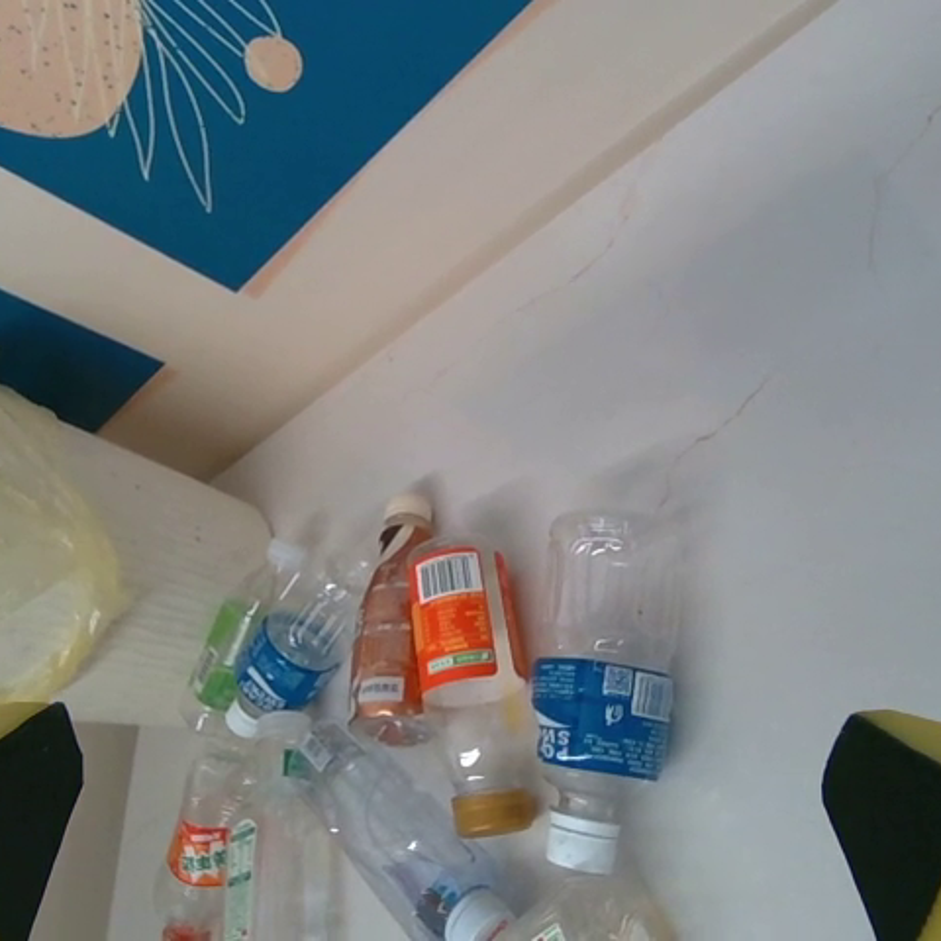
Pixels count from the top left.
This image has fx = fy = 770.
Which way, up or down in the image, would the white cap at (583,843) have to slide to end up at the white-capped bottle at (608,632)? -> up
which side of the image does the white cap at (583,843) need to move toward to line up with the gripper? -> left
How should the gripper move laterally to back off from the white-capped bottle: to the right or to the left? -> left
